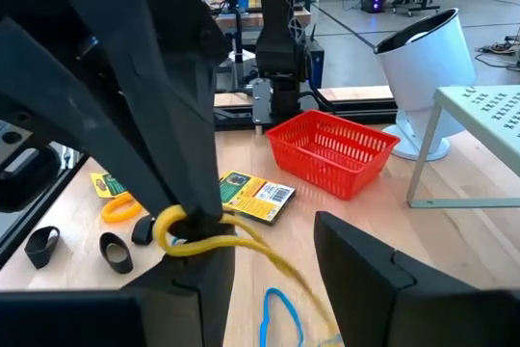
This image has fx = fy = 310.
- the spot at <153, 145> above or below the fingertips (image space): above
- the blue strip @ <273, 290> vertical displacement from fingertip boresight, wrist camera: down by 15.6 cm
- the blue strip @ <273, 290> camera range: 30.0 cm
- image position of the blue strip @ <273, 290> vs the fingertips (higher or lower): lower
